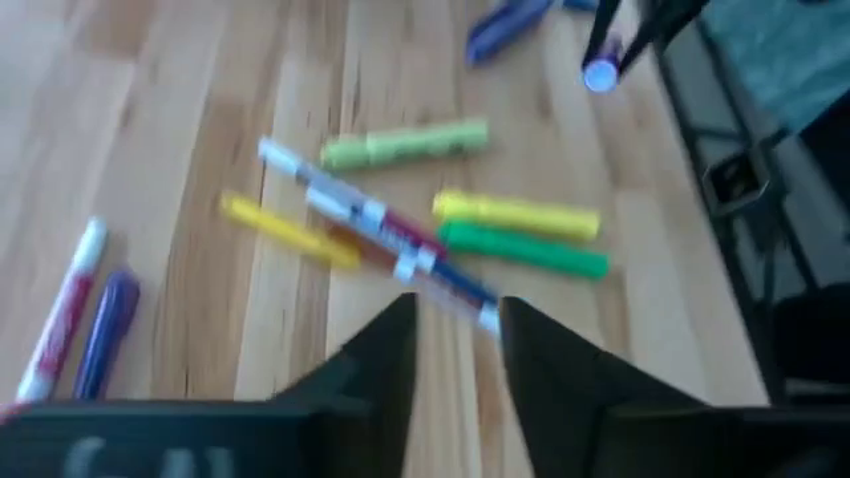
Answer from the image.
sideways and vertical correction to aim the gripper at the pink marker at (43,372)?
(1) left by 18.2 cm, then up by 6.4 cm
(2) right by 18.2 cm, then up by 6.4 cm
(3) left by 18.2 cm, then down by 6.4 cm
(4) right by 18.2 cm, then down by 6.4 cm
3
distance left right from fingers to the light green marker at (373,150)?
(1) left by 4.7 cm
(2) right by 4.7 cm
1
What is the forward (approach-axis) distance from the jaw tips to the pink marker at (43,372)?
(1) 10.9 cm
(2) 6.2 cm
2
